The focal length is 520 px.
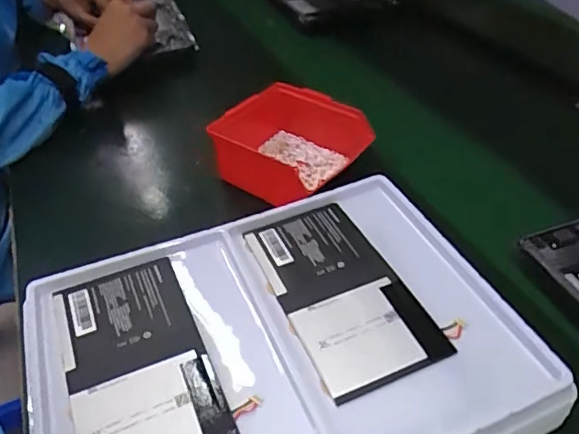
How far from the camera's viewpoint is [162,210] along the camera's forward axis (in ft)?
2.119

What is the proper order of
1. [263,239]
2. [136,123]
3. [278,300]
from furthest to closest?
[136,123]
[263,239]
[278,300]

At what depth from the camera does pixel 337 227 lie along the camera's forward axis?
446mm

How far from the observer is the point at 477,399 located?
323mm

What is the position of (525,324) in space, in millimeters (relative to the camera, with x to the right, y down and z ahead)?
(162, 74, 355)

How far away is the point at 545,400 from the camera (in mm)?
317

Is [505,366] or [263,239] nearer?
[505,366]

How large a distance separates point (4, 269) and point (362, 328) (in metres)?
0.646

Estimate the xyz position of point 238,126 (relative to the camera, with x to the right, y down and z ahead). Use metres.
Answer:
(-0.061, -0.108, 0.619)

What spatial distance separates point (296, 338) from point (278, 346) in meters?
0.016

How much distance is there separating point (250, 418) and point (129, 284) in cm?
15.0

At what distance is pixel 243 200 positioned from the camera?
0.560 metres

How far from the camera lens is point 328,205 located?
46.7cm

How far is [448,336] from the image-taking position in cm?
36.3

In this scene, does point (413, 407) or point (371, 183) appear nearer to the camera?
point (413, 407)

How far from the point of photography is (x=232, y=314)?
0.378 metres

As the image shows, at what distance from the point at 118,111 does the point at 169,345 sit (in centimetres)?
43.8

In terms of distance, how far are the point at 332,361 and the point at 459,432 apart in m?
0.089

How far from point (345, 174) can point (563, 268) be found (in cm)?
20.4

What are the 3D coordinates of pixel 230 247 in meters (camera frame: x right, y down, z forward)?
(-0.050, 0.025, 0.438)

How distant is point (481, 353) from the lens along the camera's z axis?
1.146 ft

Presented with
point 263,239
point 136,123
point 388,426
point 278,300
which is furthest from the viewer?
point 136,123
